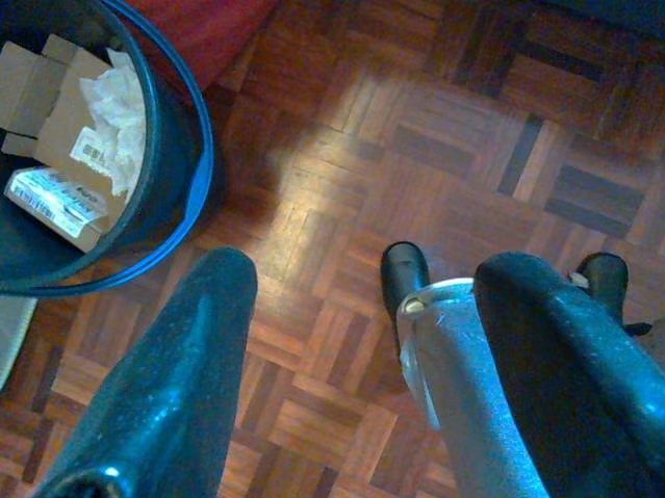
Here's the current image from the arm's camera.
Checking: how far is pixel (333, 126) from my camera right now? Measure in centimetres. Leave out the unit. 63.8
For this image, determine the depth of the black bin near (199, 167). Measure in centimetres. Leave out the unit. 50.4
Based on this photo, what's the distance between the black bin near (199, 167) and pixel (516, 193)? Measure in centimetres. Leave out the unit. 44.7
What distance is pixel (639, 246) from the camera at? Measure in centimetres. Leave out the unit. 60.1
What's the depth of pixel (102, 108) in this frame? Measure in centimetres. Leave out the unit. 49.9
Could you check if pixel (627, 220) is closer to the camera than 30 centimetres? Nope.
